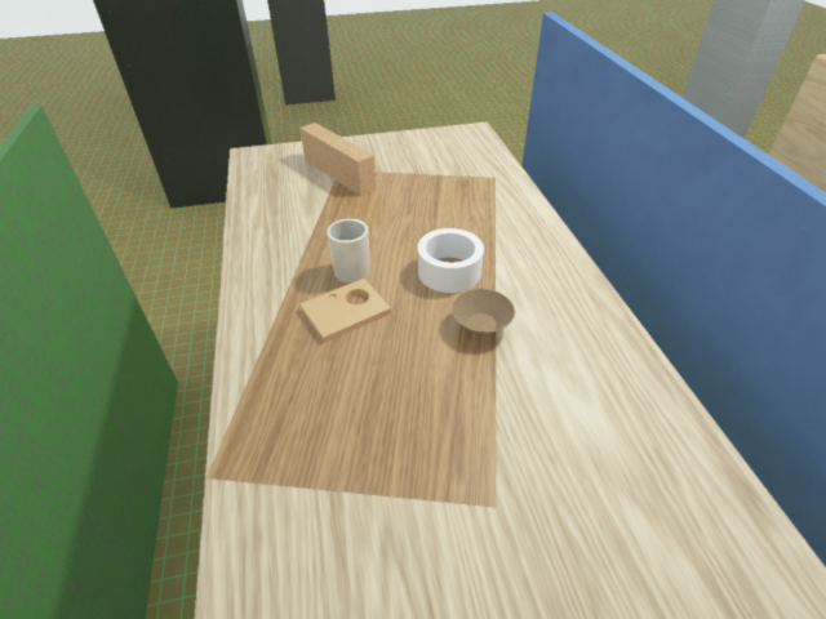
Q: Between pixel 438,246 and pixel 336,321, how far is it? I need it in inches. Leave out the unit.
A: 8
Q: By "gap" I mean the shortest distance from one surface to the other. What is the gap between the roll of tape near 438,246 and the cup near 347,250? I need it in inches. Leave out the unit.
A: 3
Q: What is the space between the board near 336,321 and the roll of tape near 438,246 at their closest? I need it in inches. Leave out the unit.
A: 3
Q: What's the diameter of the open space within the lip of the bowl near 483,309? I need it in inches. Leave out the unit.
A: 3
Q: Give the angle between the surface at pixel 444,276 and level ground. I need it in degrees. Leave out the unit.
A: 90
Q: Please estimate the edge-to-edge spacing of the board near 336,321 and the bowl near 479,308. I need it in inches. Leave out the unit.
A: 4
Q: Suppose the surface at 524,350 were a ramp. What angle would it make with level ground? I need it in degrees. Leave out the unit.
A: 0
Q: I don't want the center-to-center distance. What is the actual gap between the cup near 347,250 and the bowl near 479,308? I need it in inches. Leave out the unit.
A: 6
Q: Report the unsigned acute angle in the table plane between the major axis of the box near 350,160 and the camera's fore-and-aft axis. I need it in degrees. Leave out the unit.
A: 41
